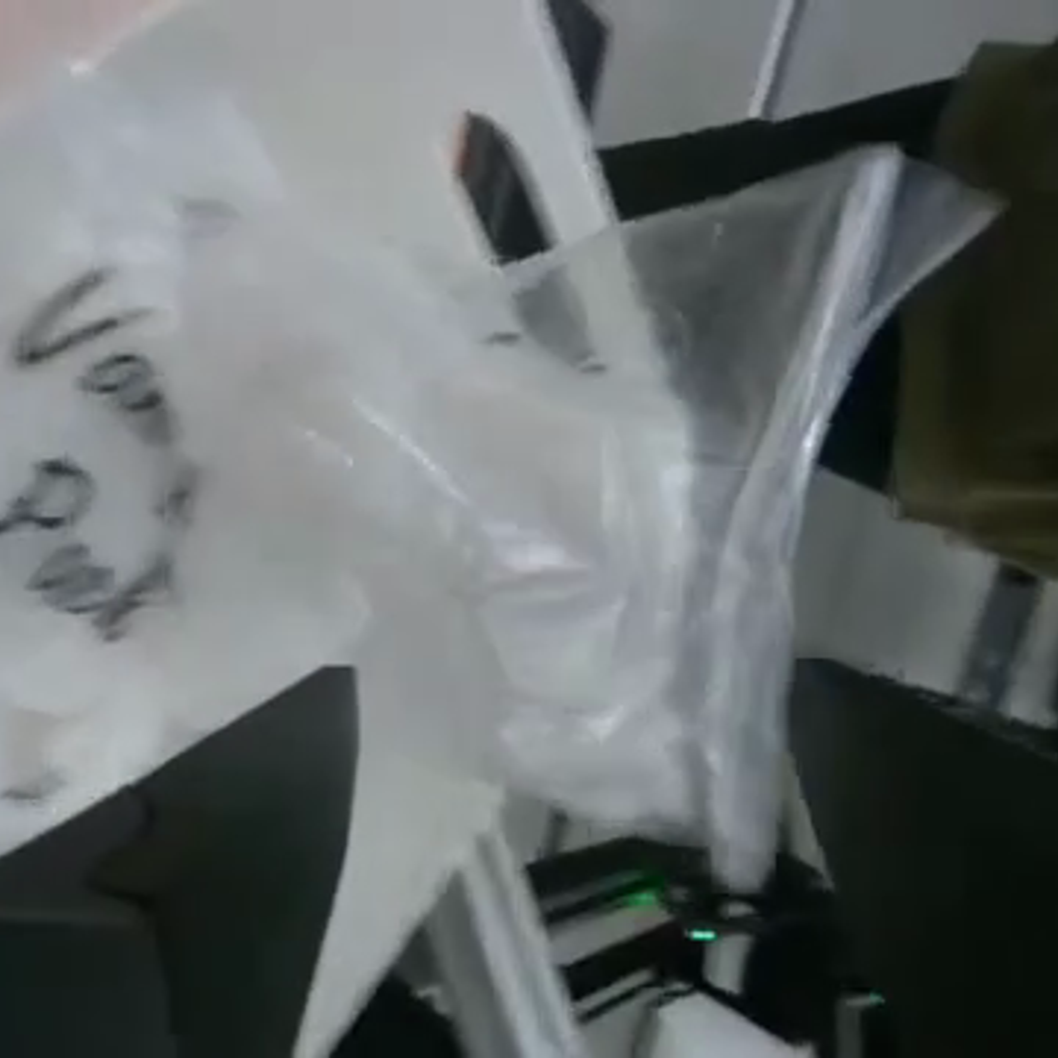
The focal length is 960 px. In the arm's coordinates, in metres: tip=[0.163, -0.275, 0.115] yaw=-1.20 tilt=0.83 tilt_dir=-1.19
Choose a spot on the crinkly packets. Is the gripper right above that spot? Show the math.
Crinkly packets: at (113, 559)
Where the gripper would land: (120, 505)
Gap right in the picture ≈ -0.004 m
Gap up in the picture ≈ -0.009 m
Picture right, in the arm's axes = (cos(yaw), sin(yaw)) = (cos(-1.20), sin(-1.20)) = (0.362, -0.932)
Picture up, in the arm's axes = (-sin(yaw), cos(yaw)) = (0.932, 0.362)
Move = gap right × picture right + gap up × picture up = -0.004 × (0.362, -0.932) + (-0.009) × (0.932, 0.362) = (-0.010, 0.000) m
Target = tip + move = (0.163, -0.275) + (-0.010, 0.000) = (0.153, -0.275) m
Length of the move = √((-0.010)² + 0.000²) = 0.010 m
Lined up (within 0.02 m)? 0.010 < 0.02, so yes
